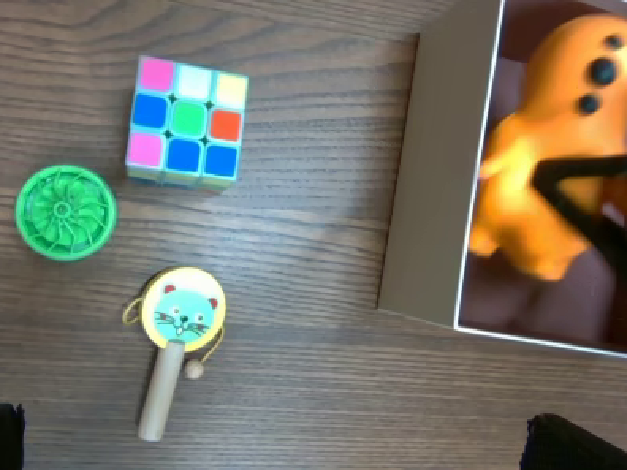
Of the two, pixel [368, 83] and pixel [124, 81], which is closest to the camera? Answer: pixel [124, 81]
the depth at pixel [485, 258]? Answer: about 36.5 cm
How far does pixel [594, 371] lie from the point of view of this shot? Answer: about 39.3 cm
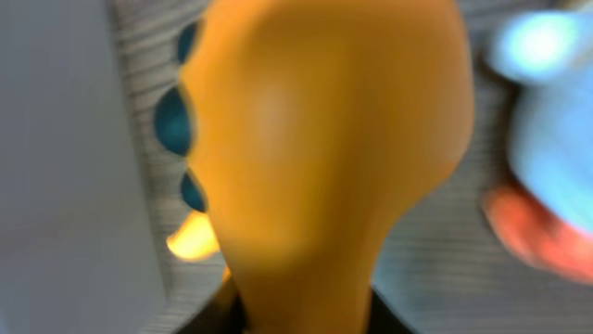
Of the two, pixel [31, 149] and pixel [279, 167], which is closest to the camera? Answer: pixel [279, 167]
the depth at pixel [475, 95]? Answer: about 13.0 cm
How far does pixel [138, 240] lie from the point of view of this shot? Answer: about 18.0 cm
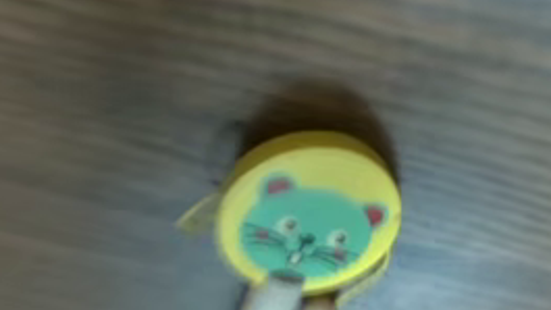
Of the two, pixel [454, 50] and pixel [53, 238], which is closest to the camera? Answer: pixel [454, 50]
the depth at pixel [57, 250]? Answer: about 21.4 cm
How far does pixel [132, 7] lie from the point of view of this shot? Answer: about 17.7 cm
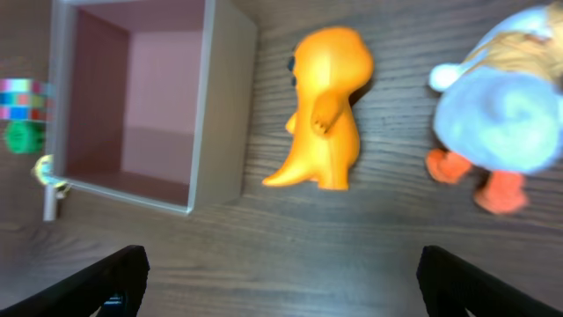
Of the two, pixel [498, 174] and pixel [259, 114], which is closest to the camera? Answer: pixel [498, 174]
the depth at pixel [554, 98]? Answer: about 17.1 cm
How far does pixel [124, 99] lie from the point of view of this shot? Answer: about 37.7 cm
